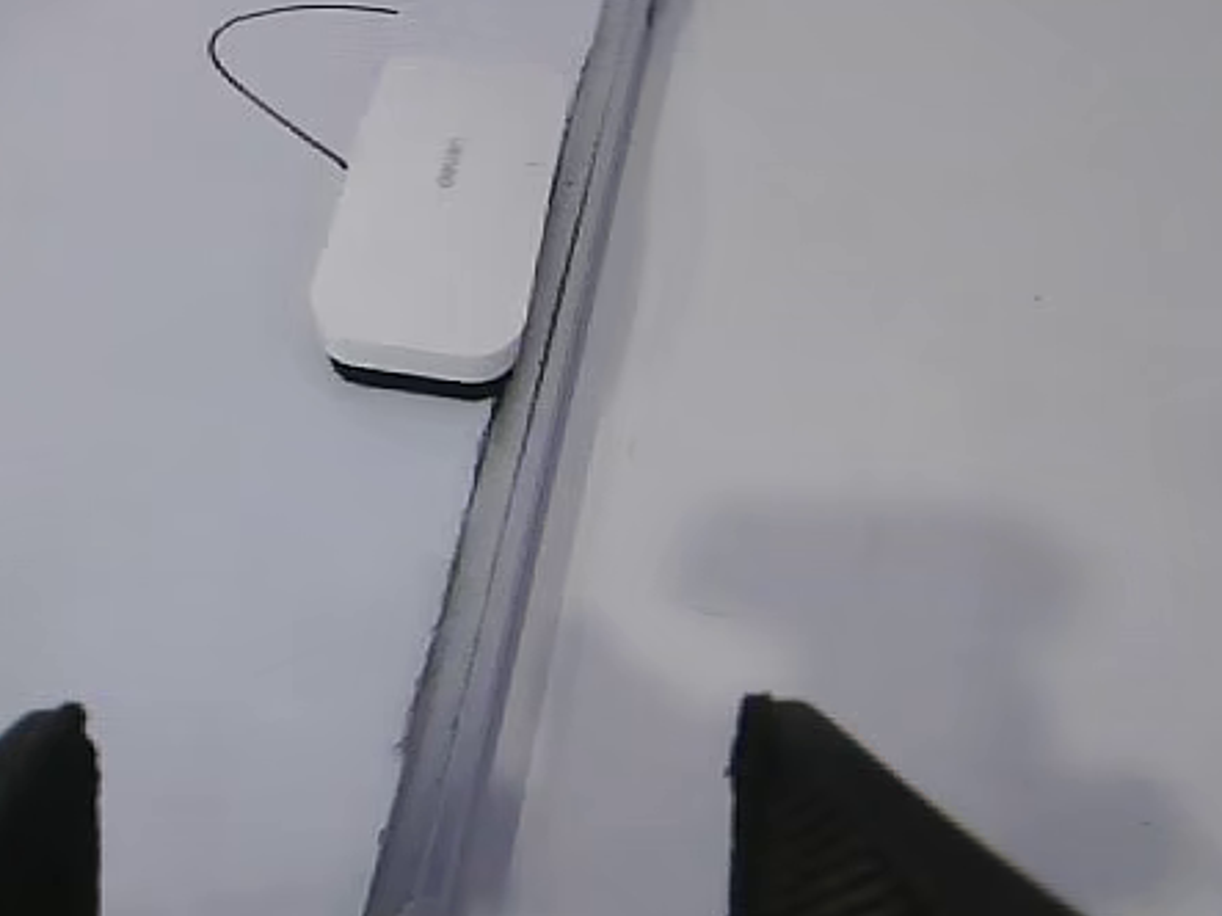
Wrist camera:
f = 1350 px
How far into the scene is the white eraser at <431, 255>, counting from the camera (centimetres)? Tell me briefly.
From where the picture was taken, the white eraser at <431, 255> is about 38.9 centimetres away.

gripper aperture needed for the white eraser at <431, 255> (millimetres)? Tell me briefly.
The breadth of the white eraser at <431, 255> is about 61 millimetres.

